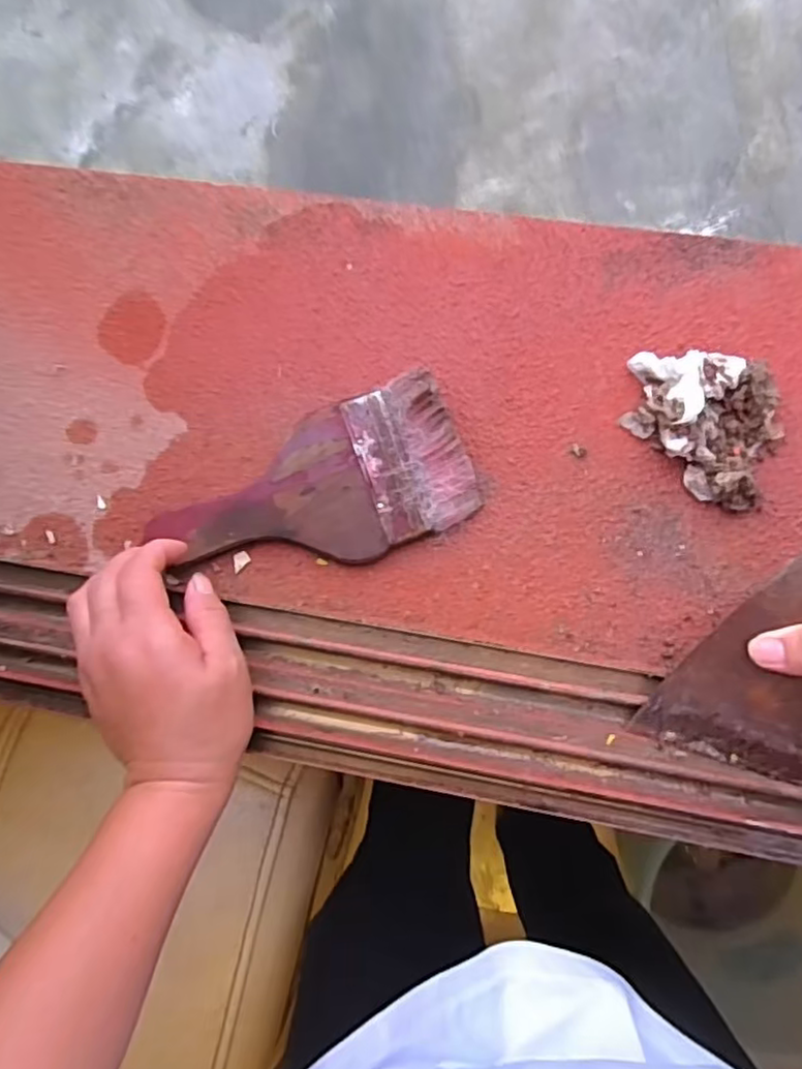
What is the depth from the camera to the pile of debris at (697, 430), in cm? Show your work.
Edges: (621, 427), (782, 427)
Real span across the view ≈ 8.8 cm
Apparent span = 782 - 621 = 161 px
Focal length ≈ 640 px
Distance from the camera = focal length · real span / apparent span = 640 · 8.8 / 161 = 35.0 cm
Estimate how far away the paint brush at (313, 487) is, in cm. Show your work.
Edges: (144, 541), (450, 413)
Real span across the view ≈ 19.2 cm
Apparent span = √((450 - 144)² + (541 - 413)²) = 332 px
Distance from the camera = focal length · real span / apparent span = 640 · 19.2 / 332 = 37.0 cm
